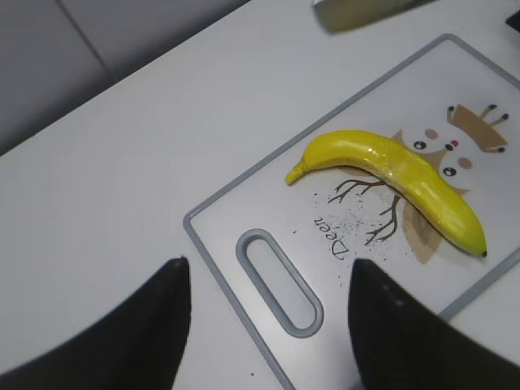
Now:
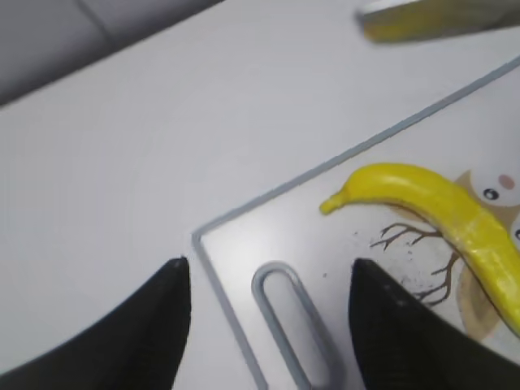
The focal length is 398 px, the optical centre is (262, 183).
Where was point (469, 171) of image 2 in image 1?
[401, 130]
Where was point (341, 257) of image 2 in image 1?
[306, 215]
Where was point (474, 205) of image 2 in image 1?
[401, 150]
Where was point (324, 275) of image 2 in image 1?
[294, 232]
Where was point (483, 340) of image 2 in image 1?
[430, 259]
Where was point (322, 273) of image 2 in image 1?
[292, 231]
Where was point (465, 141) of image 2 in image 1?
[394, 109]
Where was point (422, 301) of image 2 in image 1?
[377, 237]
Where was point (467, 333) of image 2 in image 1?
[418, 256]
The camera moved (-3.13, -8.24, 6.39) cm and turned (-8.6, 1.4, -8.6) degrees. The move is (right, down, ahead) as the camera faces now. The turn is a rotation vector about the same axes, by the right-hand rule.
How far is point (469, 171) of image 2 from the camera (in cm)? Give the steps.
In image 1: (401, 130)
Lens distortion: small
With the camera's turn undone = (401, 130) rotated by (8.6, -1.4, 8.6) degrees = (405, 90)
Parallax in y = 90 - 171 = -81 px
Pixels from centre = 90 - 183 = -93 px
Depth = (focal length × move down - pixels from centre × move ahead) / parallax = (398 × (-8.24) - (-93) × 6.39) / (-81) = (-3279.52 - (-594.27)) / (-81) = -2685.25 / (-81) = 33.2 cm
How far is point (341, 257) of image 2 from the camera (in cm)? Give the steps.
In image 1: (306, 215)
Lens distortion: small
With the camera's turn undone = (306, 215) rotated by (8.6, -1.4, 8.6) degrees = (295, 161)
Parallax in y = 161 - 257 = -96 px
Pixels from centre = 161 - 183 = -22 px
Depth = (focal length × move down - pixels from centre × move ahead) / parallax = (398 × (-8.24) - (-22) × 6.39) / (-96) = (-3279.52 - (-140.58)) / (-96) = -3138.94 / (-96) = 32.7 cm
